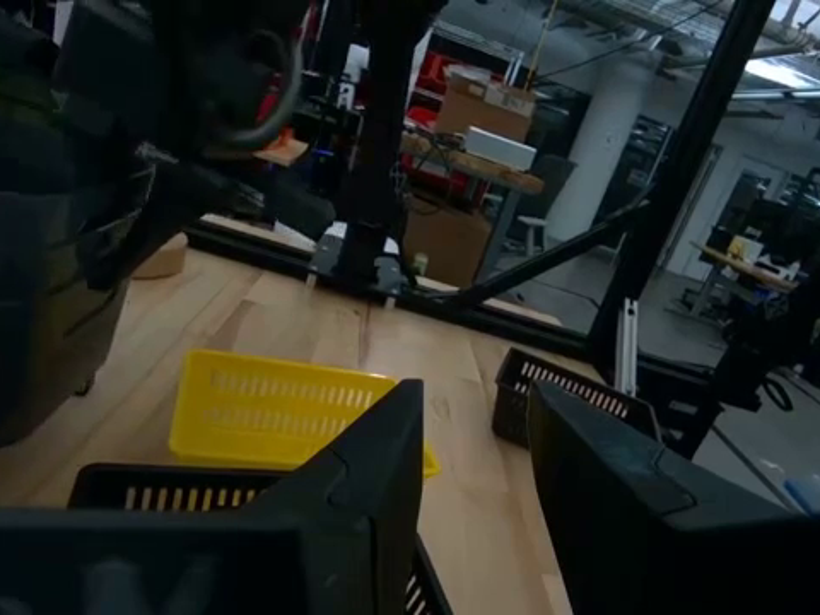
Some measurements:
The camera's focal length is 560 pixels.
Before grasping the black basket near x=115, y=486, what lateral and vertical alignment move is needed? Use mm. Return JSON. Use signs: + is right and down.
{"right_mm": -159, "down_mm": 108}
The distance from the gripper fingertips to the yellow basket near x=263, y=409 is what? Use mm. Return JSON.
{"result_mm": 319}
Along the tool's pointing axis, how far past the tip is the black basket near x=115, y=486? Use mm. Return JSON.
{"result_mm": 117}
